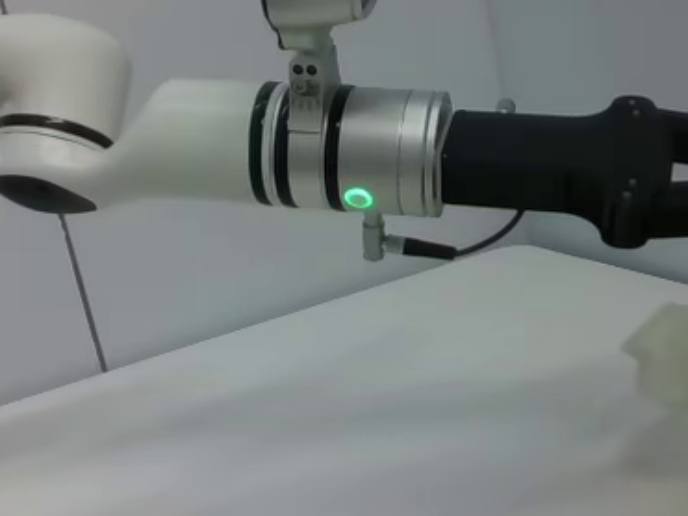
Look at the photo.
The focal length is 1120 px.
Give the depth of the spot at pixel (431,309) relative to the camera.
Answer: 34.2 in
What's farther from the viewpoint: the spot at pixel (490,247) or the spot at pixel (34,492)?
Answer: The spot at pixel (490,247)
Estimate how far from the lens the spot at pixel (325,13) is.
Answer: 17.4 in
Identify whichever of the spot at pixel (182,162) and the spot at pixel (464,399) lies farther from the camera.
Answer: The spot at pixel (464,399)
